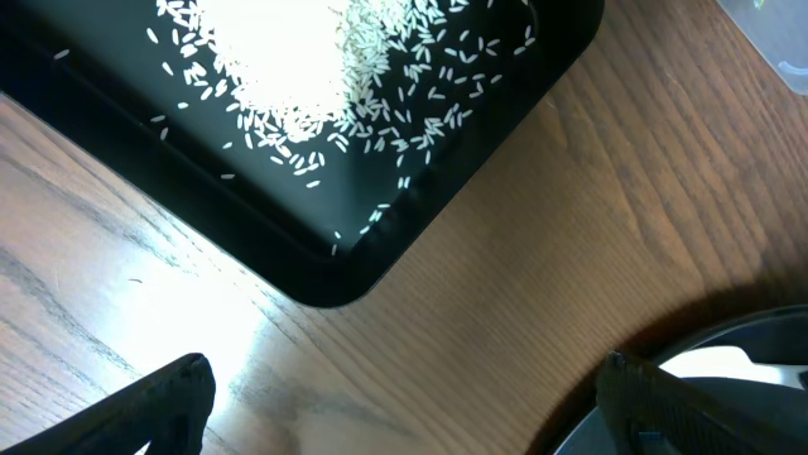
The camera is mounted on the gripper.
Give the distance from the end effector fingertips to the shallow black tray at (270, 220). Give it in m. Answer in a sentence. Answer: The gap between the jaw tips and the shallow black tray is about 0.133 meters.
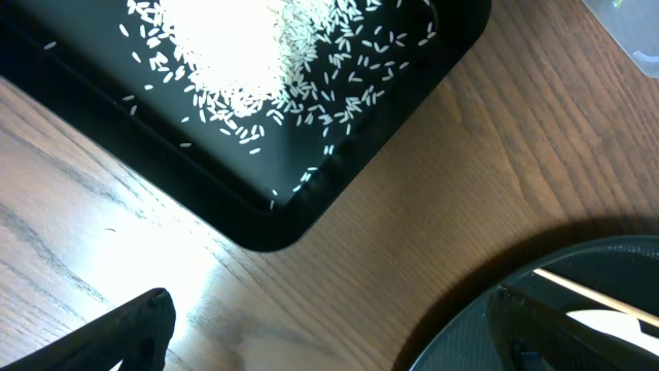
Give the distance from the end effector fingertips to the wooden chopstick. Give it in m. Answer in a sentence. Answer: The gap between the jaw tips and the wooden chopstick is about 0.258 meters.
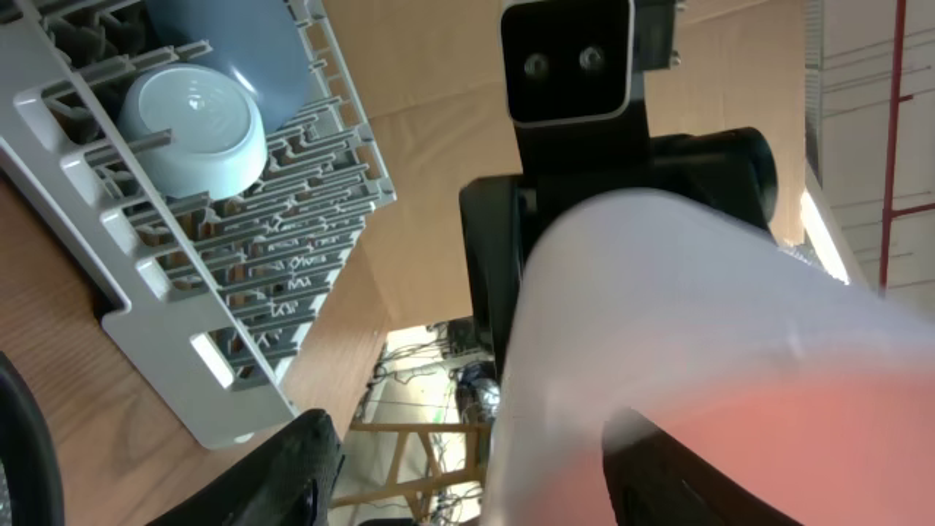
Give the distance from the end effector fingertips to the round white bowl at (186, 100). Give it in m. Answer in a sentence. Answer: The gap between the jaw tips and the round white bowl is about 0.406 meters.
